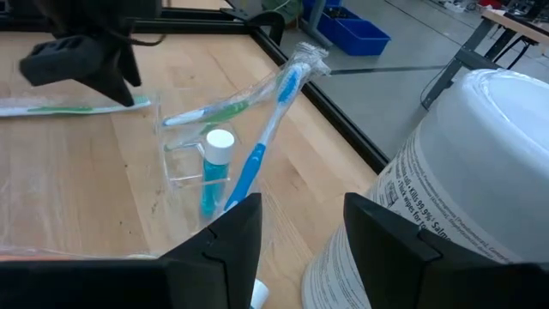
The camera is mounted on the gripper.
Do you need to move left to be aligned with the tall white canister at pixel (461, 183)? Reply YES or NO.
NO
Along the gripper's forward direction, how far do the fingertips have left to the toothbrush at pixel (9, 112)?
Approximately 20.2 centimeters.
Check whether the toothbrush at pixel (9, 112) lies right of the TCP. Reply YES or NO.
NO
